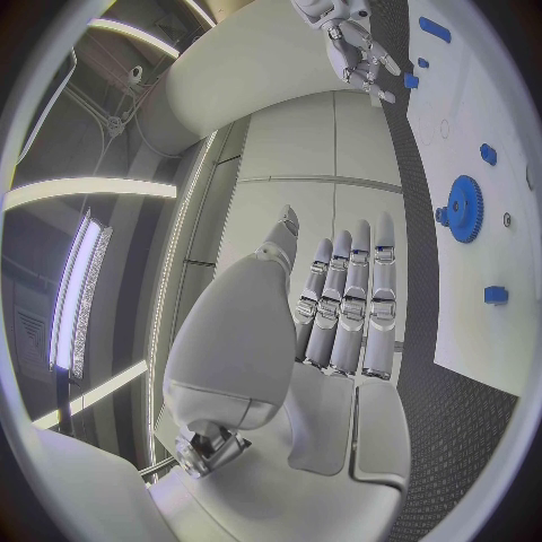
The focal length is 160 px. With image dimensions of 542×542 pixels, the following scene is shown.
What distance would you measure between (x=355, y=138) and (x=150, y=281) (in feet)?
6.617

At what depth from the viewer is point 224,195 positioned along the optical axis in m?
1.630

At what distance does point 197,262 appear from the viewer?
5.294 feet

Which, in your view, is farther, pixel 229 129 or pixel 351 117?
pixel 229 129

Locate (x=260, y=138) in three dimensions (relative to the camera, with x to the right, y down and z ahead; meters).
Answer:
(-0.127, -1.009, 1.215)

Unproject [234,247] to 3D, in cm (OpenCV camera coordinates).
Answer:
(-30.2, -16.0, 114.2)

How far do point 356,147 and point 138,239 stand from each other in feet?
6.688

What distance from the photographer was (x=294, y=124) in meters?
1.103

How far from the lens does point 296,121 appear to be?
1.100 meters

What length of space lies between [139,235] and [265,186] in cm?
131.5

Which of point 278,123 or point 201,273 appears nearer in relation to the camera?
point 278,123

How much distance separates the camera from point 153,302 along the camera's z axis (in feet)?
3.797

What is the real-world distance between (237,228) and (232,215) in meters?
0.128

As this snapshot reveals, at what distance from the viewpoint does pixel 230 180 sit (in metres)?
1.634

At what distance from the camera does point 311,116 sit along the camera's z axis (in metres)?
1.054

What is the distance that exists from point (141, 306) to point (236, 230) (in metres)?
1.166

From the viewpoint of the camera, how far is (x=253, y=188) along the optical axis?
1160 millimetres

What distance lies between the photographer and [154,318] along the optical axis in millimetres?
1146

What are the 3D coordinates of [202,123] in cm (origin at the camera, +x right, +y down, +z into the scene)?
(-73.2, -123.8, 119.3)

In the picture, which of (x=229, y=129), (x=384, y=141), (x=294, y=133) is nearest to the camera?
(x=384, y=141)

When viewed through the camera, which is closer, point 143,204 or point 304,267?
point 304,267

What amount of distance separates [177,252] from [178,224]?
24.9cm

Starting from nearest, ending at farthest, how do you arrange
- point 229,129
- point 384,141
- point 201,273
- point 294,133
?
point 384,141 → point 294,133 → point 201,273 → point 229,129
